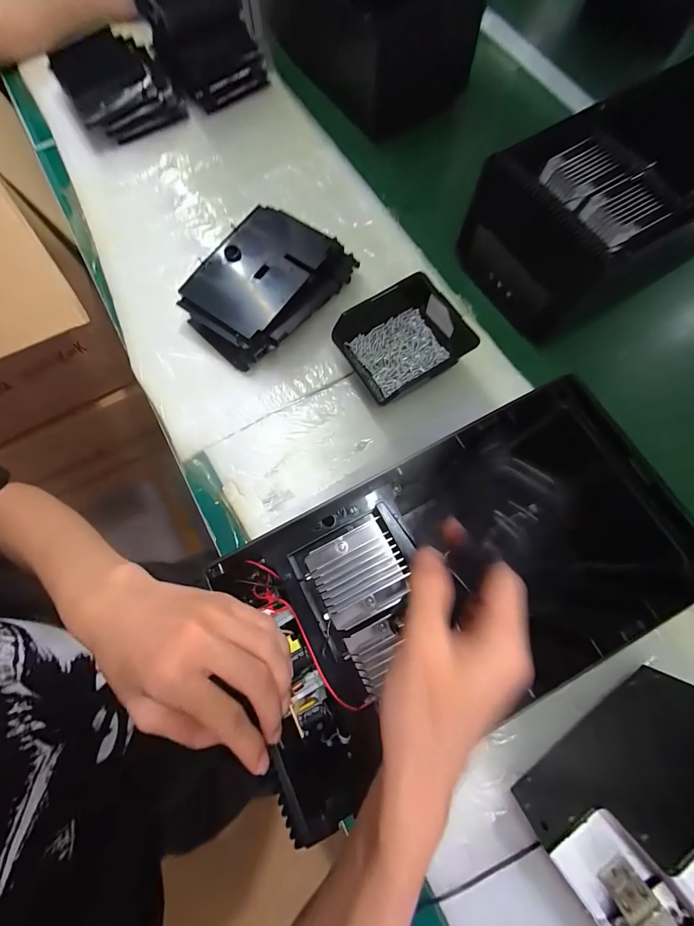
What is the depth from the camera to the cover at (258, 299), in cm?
46.2
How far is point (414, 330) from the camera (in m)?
0.39
